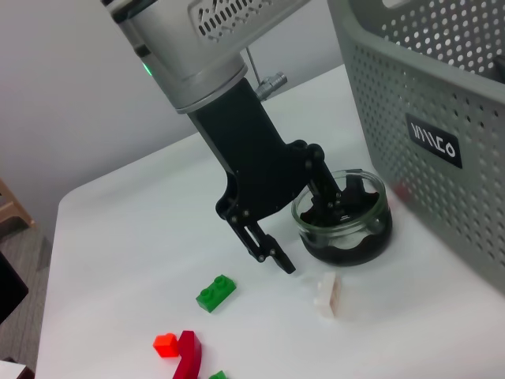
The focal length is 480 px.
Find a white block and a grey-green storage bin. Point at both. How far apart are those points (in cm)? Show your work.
White block: at (325, 294), depth ~ 34.3 cm
Grey-green storage bin: at (442, 71), depth ~ 24.4 cm
Offset across the image ~ 14.2 cm
Depth offset = 34.3 - 24.4 = 9.9 cm
Distance = sqrt(offset across the image**2 + depth offset**2) = sqrt(14.2**2 + 9.9**2) = 17.3 cm
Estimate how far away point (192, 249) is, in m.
0.468
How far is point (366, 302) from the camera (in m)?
0.344
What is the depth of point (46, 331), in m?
0.446
